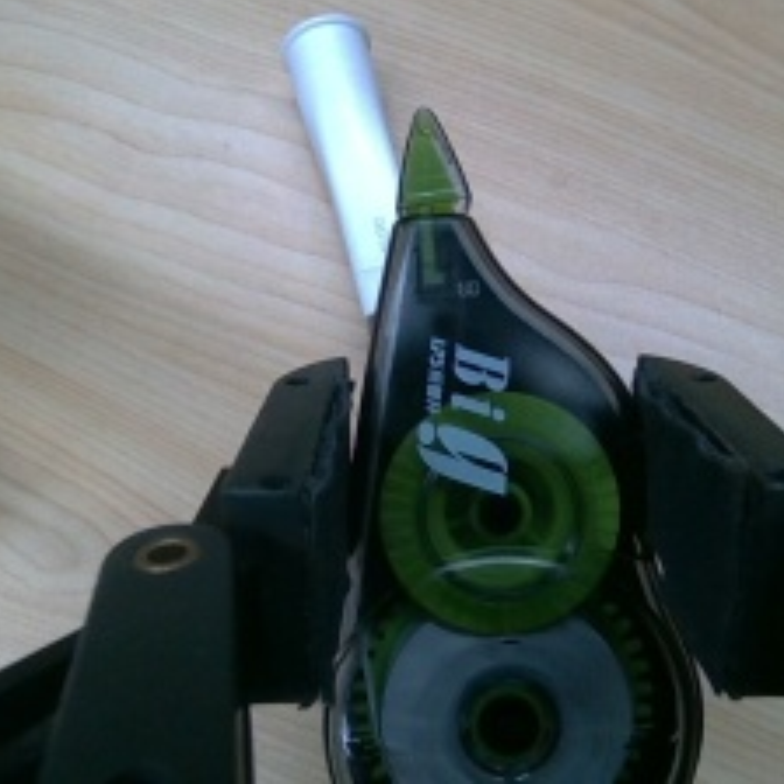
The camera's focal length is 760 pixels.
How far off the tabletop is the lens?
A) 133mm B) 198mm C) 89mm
B
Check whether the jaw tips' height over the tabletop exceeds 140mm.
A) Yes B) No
B
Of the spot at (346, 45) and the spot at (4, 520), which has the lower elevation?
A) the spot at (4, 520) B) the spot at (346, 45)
A
